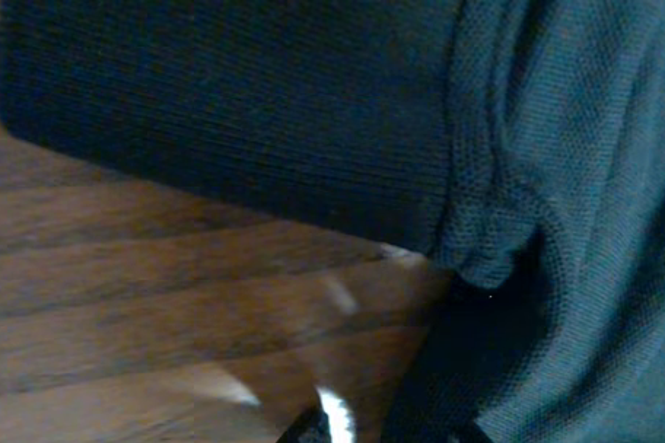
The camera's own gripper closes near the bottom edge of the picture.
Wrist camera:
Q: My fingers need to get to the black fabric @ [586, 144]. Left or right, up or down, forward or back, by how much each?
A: right: 4cm, up: 5cm, forward: 2cm
